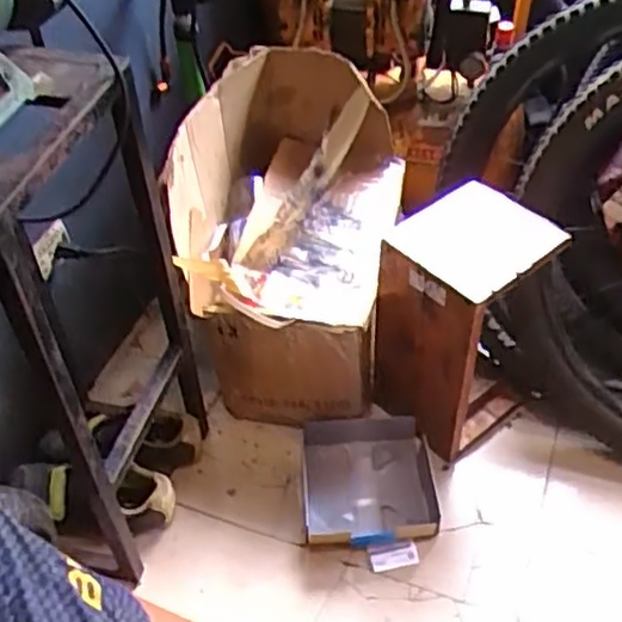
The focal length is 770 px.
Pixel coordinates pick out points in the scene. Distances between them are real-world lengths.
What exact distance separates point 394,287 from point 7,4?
0.64 meters

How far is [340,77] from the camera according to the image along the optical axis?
4.132 feet

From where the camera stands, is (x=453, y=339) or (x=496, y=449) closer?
(x=453, y=339)

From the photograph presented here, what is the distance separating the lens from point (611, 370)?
1390mm

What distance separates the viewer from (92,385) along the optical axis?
140.1 centimetres

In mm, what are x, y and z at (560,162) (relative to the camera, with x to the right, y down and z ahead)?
(391, -232, 1197)

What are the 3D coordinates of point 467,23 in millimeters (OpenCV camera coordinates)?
(276, -507, 1356)

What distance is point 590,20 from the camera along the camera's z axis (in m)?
1.18

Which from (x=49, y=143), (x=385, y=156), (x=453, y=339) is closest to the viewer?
(x=49, y=143)

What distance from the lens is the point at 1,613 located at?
29.0 cm

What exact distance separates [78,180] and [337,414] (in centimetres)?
56.4

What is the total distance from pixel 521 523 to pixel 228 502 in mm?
479

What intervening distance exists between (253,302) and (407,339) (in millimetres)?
247

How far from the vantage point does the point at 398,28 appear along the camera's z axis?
4.534 ft

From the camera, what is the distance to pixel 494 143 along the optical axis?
4.118ft

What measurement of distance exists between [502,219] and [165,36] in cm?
63.8

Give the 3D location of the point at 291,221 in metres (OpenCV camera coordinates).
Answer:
(-0.030, -0.141, 1.217)

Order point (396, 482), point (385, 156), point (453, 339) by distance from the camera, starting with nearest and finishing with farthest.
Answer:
point (453, 339)
point (396, 482)
point (385, 156)

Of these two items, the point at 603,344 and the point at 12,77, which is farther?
the point at 603,344

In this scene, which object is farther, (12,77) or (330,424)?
(330,424)

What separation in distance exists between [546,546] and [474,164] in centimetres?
63.6

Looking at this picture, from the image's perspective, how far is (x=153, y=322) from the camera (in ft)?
5.04

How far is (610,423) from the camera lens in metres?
1.30
